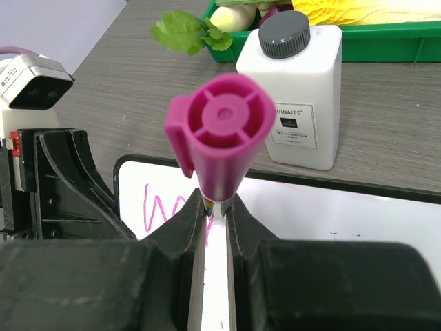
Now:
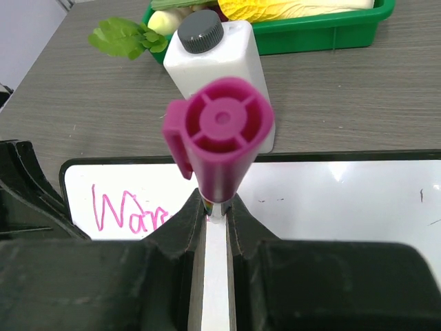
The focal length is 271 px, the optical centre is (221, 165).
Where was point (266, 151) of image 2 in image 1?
[324, 167]
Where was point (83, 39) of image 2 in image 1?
[140, 30]
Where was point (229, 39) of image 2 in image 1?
[314, 46]
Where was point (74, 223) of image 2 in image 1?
[121, 219]
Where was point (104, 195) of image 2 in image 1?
[156, 196]
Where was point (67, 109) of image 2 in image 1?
[119, 99]
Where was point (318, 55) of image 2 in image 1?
[394, 67]
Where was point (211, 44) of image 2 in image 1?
[294, 50]
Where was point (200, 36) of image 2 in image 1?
[283, 40]
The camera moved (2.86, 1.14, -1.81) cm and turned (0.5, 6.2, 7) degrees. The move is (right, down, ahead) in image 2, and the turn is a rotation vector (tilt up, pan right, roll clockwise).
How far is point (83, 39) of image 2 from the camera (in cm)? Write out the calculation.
In image 1: (140, 30)
Lens distortion: small
Corrected for the turn = (140, 30) rotated by (-0.5, -6.2, -7) degrees = (91, 40)
Disparity in x = 91 - 83 = 8 px, too small to triangulate
Estimated depth: about 60.2 cm
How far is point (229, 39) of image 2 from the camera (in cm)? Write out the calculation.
In image 1: (314, 46)
Lens distortion: small
Corrected for the turn = (314, 46) rotated by (-0.5, -6.2, -7) degrees = (268, 44)
Disparity in x = 268 - 229 = 39 px
Pixels from centre = 268 - 221 = 47 px
Depth = (focal length * move right - pixels from centre * move ahead) / disparity = (271 * 2.86 - 47 * (-1.81)) / 39 = (775.06 - (-85.07)) / 39 = 860.13 / 39 = 22.1 cm
